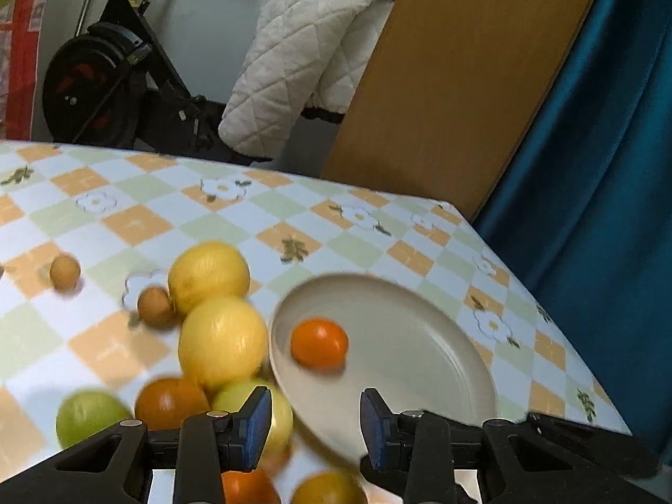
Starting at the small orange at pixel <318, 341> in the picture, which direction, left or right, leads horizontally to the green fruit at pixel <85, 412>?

left

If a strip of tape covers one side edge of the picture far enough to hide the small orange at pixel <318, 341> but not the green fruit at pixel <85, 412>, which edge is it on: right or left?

right

